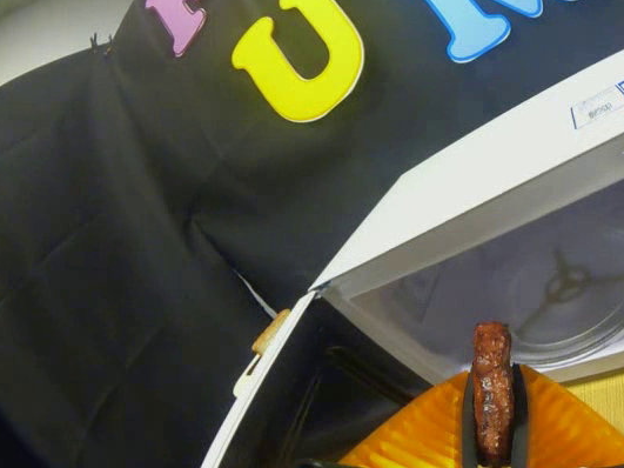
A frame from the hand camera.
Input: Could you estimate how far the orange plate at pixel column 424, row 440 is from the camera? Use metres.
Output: 0.089
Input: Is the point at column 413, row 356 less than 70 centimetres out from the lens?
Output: Yep
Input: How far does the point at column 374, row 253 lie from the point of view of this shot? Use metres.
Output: 0.272
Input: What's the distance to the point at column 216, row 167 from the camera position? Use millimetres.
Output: 943
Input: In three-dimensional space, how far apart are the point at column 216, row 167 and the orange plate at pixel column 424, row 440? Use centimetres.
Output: 92.9
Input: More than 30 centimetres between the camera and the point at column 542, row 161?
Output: Nope
